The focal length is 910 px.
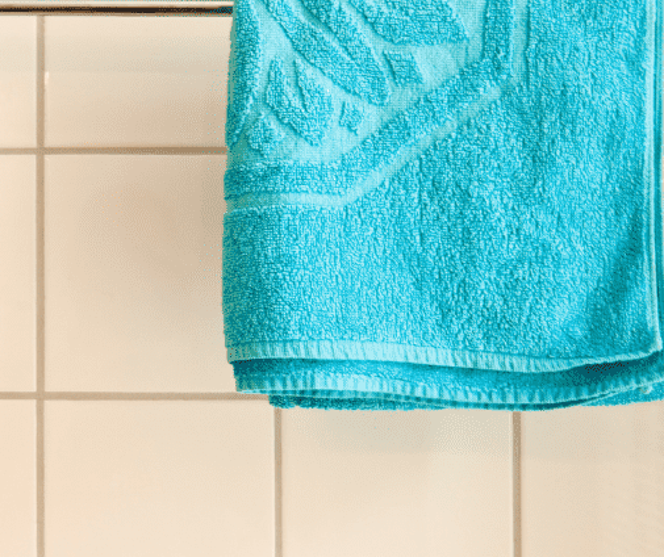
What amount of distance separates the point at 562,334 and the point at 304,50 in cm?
26

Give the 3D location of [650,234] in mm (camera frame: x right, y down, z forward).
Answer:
(216, -30, 648)

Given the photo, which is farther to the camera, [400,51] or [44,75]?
[44,75]

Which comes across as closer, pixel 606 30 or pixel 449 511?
pixel 606 30

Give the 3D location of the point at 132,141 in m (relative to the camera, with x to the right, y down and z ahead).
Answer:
(-0.17, -0.12, 0.75)

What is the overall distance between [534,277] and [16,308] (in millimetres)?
414

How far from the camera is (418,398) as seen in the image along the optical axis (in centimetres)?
63

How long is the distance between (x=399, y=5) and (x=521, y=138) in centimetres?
12

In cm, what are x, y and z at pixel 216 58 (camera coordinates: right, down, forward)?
(-10, -18, 76)

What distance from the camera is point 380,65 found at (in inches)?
24.4

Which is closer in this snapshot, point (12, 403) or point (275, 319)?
point (275, 319)

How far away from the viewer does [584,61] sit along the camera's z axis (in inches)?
25.2

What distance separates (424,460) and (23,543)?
0.34 metres

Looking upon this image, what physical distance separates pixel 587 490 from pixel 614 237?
25 cm

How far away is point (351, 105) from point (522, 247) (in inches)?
6.0

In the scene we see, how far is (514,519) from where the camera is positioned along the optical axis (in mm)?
773

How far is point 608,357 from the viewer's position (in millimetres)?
632

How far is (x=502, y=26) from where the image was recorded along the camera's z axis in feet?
2.07

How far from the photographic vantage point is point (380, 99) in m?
0.62

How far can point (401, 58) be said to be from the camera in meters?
0.62

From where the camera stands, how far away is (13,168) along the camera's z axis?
74 centimetres
